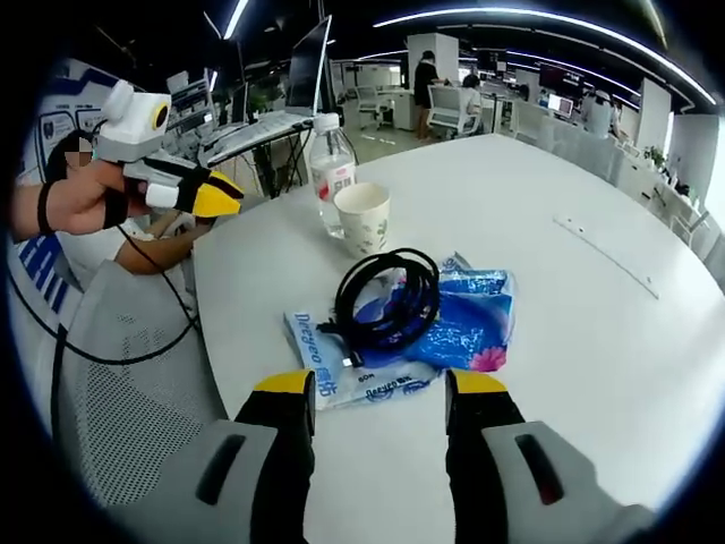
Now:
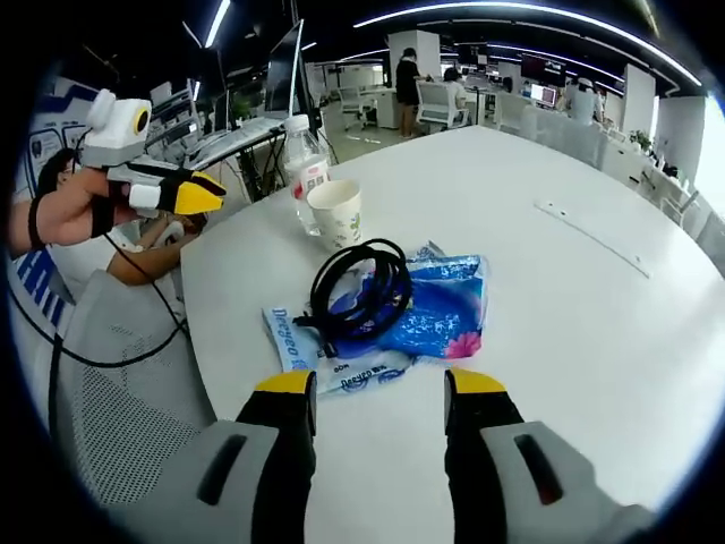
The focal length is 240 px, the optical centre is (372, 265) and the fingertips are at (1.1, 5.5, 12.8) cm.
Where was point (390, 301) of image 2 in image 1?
[419, 313]
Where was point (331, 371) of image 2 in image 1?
[356, 380]
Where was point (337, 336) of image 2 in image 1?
[362, 345]
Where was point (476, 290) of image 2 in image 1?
[503, 307]
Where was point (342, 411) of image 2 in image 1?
[365, 421]
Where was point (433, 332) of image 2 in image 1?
[459, 345]
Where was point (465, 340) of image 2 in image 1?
[489, 355]
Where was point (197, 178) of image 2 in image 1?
[215, 179]
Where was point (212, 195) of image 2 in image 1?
[230, 199]
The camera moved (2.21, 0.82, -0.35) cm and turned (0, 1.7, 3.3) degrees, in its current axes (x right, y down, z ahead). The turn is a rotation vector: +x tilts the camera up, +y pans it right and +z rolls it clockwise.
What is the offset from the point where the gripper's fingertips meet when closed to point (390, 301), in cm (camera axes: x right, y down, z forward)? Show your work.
Same point in image 1: (419, 313)
Lens distortion: small
With the camera's turn undone = (419, 313) rotated by (0, -1.7, -3.3) degrees = (414, 310)
Disparity in x = 414 - 390 = 24 px
Pixels from centre = 414 - 372 = 42 px
Depth = (focal length × move right - pixels from centre × move ahead) / disparity = (240 × 2.21 - 42 × (-0.35)) / 24 = (530.4 - (-14.7)) / 24 = 545.1 / 24 = 22.7 cm
Right of the camera = (x - centre x) × depth / focal length = (390 - 372) × 22.7 / 240 = 1.7 cm
Down from the camera = (y - centre y) × depth / focal length = (301 - 265) × 22.7 / 240 = 3.4 cm
Offset = (right, down, depth) - fingertips = (1.7, 3.4, 22.7) - (1.1, 5.5, 12.8) = (0.6, -2.1, 9.9) cm
Between the fingers? no
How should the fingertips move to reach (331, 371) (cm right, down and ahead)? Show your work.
Same point in image 1: (356, 380)
Lens distortion: too large to triangulate
Depth ≈ 19.6 cm
Right of the camera ≈ -3.7 cm
Down from the camera ≈ 9.4 cm
Offset = (right, down, depth) - fingertips = (-3.7, 9.4, 19.6) - (1.1, 5.5, 12.8) = (-4.8, 3.9, 6.8) cm
Between the fingers? no
